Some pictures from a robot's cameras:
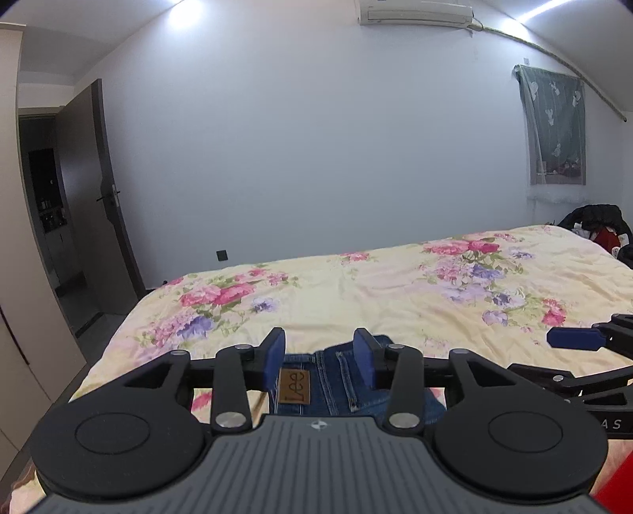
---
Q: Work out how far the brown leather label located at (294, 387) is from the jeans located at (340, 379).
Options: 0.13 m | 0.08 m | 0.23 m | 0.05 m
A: 0.08 m
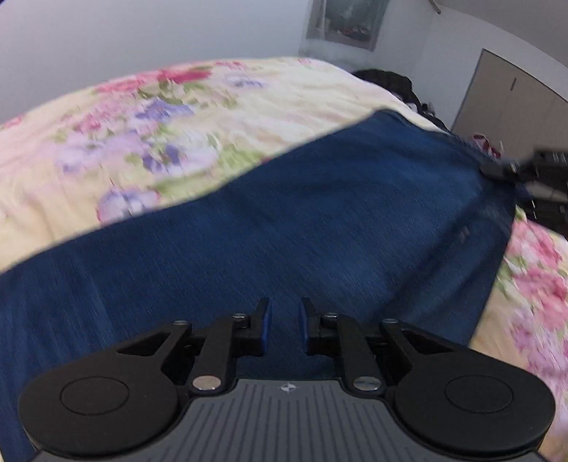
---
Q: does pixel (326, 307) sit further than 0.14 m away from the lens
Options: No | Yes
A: Yes
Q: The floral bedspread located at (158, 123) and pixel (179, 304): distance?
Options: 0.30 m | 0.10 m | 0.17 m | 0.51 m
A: 0.30 m
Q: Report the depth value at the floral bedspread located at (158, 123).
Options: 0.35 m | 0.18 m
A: 0.35 m
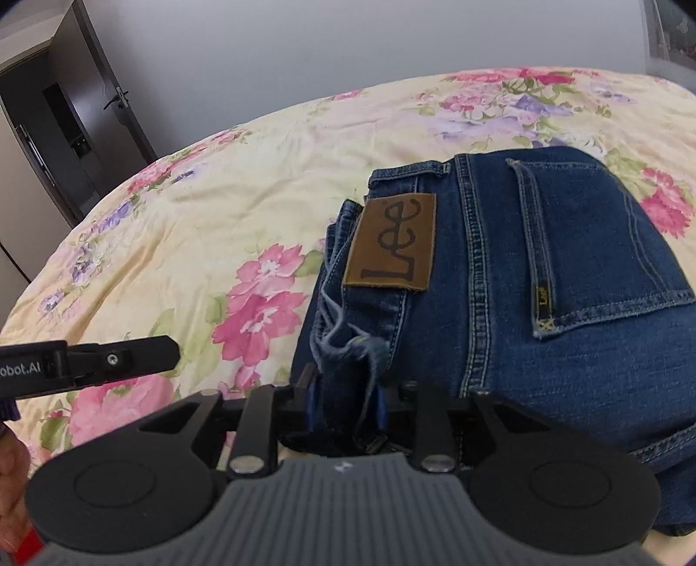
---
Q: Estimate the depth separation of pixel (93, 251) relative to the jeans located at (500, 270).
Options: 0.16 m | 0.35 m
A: 0.35 m
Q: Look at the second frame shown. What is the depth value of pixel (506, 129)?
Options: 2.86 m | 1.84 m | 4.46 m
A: 1.84 m
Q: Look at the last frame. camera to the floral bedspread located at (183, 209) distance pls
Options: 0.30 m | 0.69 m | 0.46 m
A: 0.46 m
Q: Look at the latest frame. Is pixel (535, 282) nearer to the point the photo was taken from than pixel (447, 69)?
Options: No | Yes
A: Yes
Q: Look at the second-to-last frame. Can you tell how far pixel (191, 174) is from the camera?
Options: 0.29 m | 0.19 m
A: 0.29 m
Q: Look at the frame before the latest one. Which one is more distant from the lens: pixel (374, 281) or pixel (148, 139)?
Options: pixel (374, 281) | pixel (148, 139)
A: pixel (148, 139)
